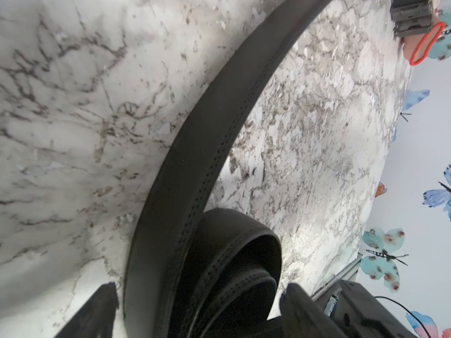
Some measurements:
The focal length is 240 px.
The strap located at (204, 263) — how far ahead of the fingertips along the approach axis?
Answer:
2.2 cm
The strap located at (204, 263) sideways from the fingers: how far?
Answer:
0.5 cm to the right
